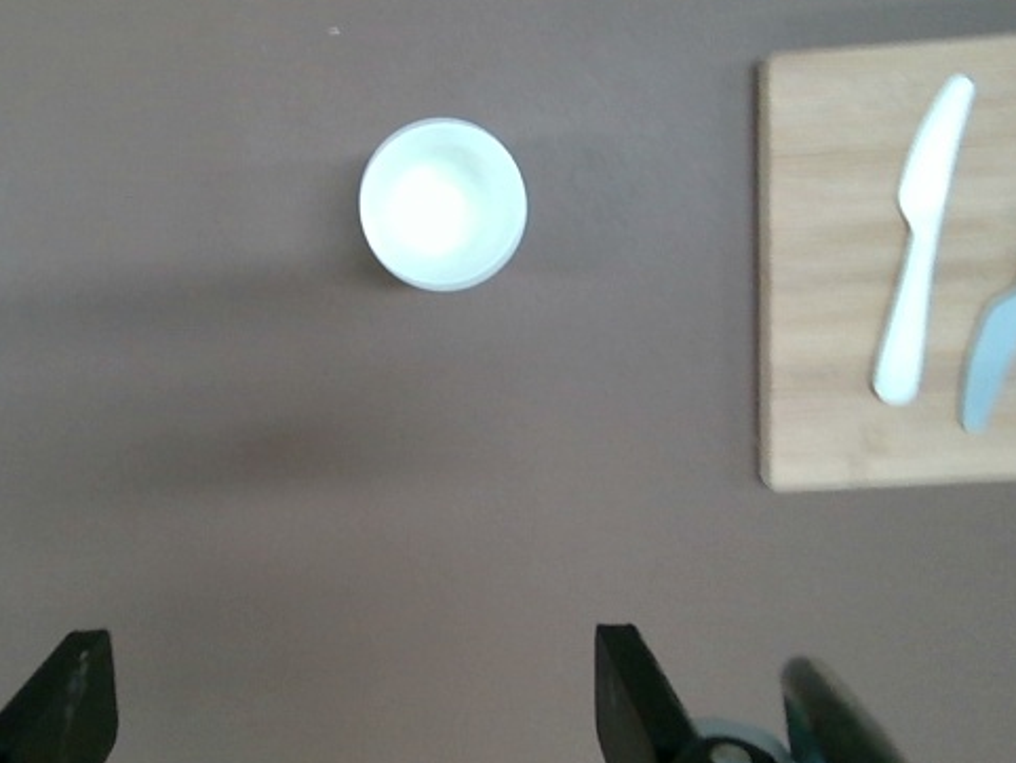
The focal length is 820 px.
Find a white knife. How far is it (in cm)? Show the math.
Location: (924, 186)
Edge pixels: (888, 403), (948, 78)
Size in the image = sqrt((948 - 888)**2 + (403 - 78)**2) = 330 px
Actual size ~ 17.5 cm
Depth = focal length * actual size / size in the image = 820 * 17.5 / 330 = 43.5 cm
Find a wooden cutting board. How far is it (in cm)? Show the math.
Location: (839, 112)
Edge pixels: (917, 44), (920, 480)
Size in the image = sqrt((920 - 917)**2 + (480 - 44)**2) = 436 px
Actual size ~ 23.7 cm
Depth = focal length * actual size / size in the image = 820 * 23.7 / 436 = 44.6 cm
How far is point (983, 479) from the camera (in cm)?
45.7
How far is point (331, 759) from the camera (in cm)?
50.4
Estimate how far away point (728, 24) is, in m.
0.43
